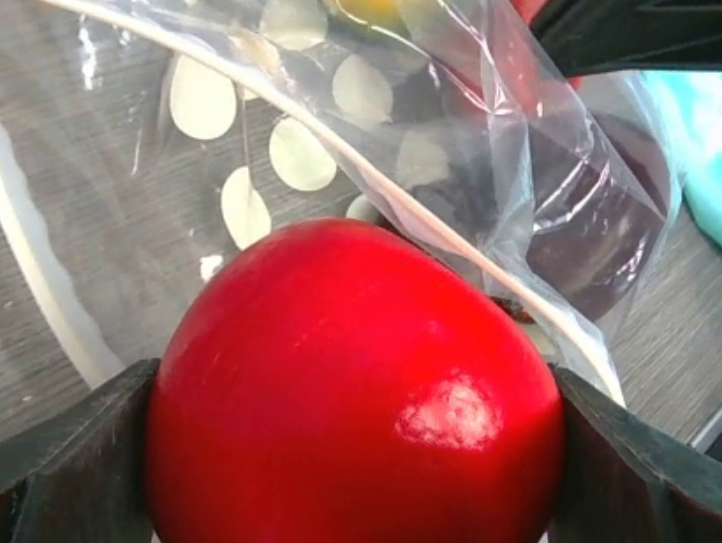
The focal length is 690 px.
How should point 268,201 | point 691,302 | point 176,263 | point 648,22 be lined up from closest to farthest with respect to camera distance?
point 648,22 → point 176,263 → point 268,201 → point 691,302

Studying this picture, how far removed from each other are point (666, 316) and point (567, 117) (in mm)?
205

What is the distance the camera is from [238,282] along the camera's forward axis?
0.386 ft

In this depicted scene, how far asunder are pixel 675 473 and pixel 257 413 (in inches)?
2.29

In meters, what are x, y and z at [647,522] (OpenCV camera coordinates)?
(0.035, 0.031, 0.084)

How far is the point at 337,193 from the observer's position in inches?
10.51

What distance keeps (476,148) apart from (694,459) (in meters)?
0.143

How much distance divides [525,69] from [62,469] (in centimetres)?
17.7

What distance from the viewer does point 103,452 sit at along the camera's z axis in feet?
0.341

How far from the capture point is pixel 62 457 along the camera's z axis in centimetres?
9.2

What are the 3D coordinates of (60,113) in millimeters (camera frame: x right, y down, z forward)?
(-92, -48, 214)

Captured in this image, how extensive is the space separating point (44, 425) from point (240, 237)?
14.0 cm

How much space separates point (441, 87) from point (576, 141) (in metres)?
0.047

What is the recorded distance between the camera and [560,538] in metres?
0.118

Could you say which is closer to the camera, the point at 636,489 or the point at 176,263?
the point at 636,489

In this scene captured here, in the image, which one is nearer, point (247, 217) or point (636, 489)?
point (636, 489)

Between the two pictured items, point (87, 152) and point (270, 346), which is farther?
point (87, 152)

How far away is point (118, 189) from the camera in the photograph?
0.219 metres

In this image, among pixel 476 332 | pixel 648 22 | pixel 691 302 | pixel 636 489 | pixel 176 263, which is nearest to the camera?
pixel 636 489

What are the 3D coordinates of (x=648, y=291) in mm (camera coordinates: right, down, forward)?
(157, 11, 376)

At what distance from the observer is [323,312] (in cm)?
10.8

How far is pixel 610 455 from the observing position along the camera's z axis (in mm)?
97

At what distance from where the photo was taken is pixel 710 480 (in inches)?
3.35
